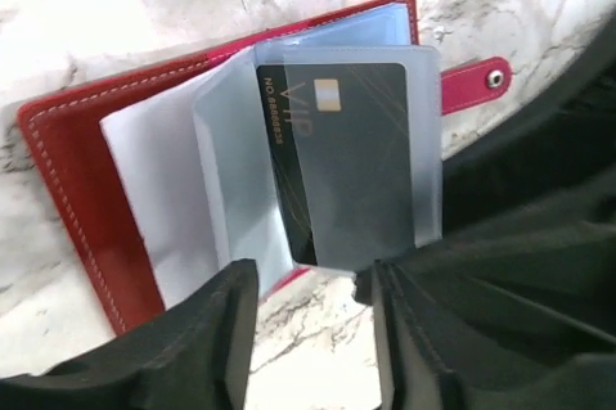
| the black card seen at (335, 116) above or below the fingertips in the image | Above. |
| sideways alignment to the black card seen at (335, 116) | Right by 6 mm. |
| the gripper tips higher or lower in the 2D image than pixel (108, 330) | Higher. |
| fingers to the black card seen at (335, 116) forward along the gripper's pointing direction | 52 mm. |
